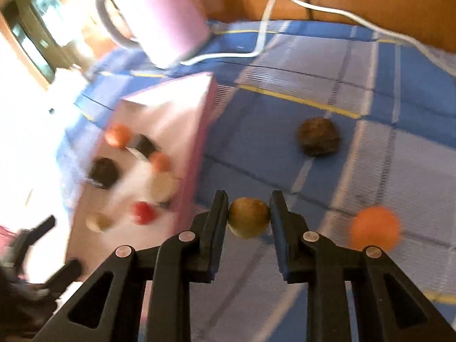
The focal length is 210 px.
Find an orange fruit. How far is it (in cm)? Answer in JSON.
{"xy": [376, 228], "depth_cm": 11.4}
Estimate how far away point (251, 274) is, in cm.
14.8
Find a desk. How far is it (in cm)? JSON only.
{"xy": [424, 161], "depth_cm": 15.6}
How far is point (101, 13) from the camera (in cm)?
29.4
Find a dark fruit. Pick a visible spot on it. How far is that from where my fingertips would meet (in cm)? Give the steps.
Where the fingertips would meet: at (249, 198), depth ≈ 12.9 cm
Dark fruit: at (318, 136), depth ≈ 18.6 cm
Forward = object depth - fingertip depth = 18.6 - 12.9 = 5.7 cm
Right of the fingertips ≈ 6.4 cm
Down from the fingertips ≈ -4.0 cm
Total distance = √(forward² + right² + down²) = √(5.7² + 6.4² + (-4.0)²) = 9.5 cm
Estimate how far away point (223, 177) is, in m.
0.211
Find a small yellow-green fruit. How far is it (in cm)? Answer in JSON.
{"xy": [248, 218], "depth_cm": 10.7}
